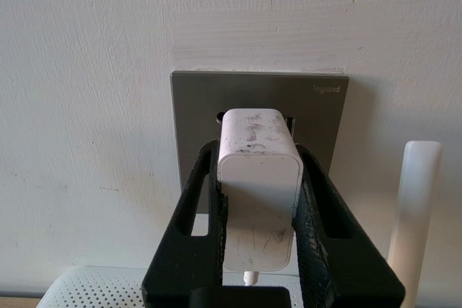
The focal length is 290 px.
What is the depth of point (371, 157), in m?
0.168
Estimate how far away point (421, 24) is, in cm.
13.6
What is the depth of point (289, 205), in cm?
10.6
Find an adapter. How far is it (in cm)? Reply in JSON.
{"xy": [258, 176], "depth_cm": 10.1}
